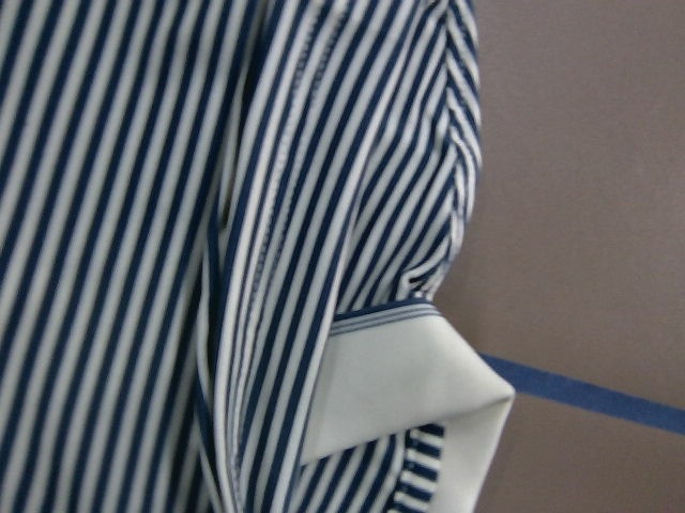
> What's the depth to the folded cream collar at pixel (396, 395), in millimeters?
Its depth is about 153 mm.
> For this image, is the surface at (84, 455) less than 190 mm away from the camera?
Yes.
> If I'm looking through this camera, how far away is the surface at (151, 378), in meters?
It's roughly 0.141 m from the lens.
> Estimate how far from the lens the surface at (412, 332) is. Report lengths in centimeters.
The surface at (412, 332) sits about 15.3 cm away.
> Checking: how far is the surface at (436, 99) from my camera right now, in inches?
6.6 in, roughly.
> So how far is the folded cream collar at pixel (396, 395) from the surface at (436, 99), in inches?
Best guess: 3.9 in.
